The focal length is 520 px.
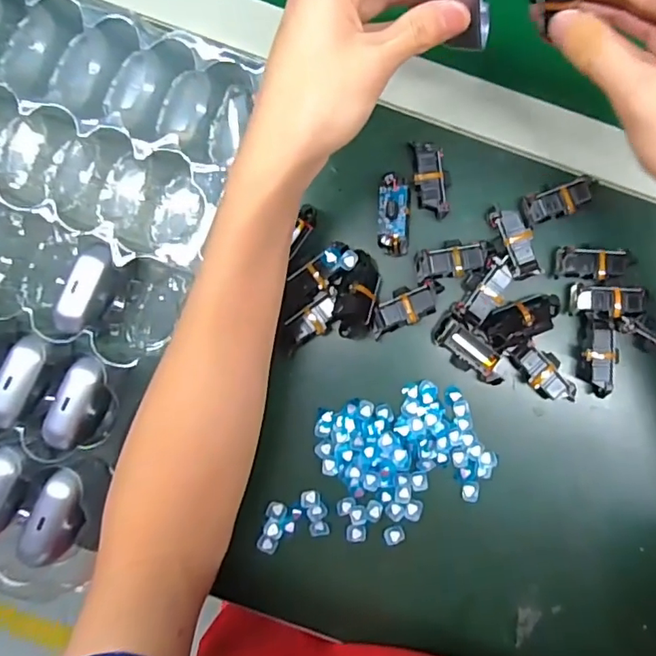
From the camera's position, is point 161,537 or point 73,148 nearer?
point 161,537

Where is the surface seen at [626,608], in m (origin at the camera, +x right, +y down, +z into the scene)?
(0.198, 0.183, 0.341)

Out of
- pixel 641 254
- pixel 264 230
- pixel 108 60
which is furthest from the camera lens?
pixel 108 60

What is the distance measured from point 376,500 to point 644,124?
275 millimetres

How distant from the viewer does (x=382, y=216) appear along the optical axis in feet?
1.117

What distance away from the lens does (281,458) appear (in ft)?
1.215

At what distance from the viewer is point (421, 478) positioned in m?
0.356

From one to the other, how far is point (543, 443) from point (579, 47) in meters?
0.249

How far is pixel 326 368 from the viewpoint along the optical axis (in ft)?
1.203

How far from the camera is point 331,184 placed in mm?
362

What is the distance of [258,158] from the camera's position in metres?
0.246

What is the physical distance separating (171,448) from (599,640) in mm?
298

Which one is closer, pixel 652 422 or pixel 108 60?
pixel 652 422

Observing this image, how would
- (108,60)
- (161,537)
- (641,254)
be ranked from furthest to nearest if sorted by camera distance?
(108,60), (641,254), (161,537)

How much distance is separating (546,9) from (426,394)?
0.240 m

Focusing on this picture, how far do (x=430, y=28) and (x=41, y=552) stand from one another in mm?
371

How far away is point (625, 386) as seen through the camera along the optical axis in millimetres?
342

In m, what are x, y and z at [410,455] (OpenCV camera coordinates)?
(0.057, 0.083, 0.352)

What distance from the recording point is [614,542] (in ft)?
1.124

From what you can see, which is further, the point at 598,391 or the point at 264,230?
the point at 598,391

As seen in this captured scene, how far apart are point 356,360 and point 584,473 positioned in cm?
17.2

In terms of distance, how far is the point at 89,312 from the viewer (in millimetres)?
356

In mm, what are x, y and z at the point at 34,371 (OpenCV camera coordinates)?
(-176, 24, 357)
